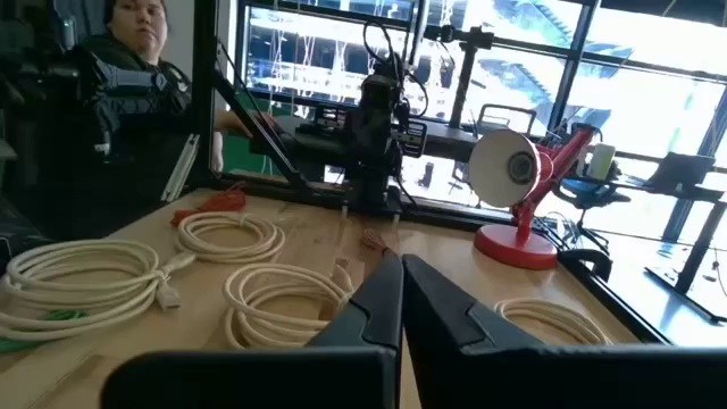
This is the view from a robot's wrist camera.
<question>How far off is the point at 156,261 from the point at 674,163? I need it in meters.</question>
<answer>3.024 meters.</answer>
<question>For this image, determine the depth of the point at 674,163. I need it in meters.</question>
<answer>2.404 meters.</answer>
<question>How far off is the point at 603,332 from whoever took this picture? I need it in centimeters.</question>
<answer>48.2 centimeters.</answer>
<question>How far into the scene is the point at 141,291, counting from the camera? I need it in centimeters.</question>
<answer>38.9 centimeters.</answer>
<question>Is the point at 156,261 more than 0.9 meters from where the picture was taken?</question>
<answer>No.</answer>
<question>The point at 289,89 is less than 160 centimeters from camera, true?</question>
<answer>No.</answer>
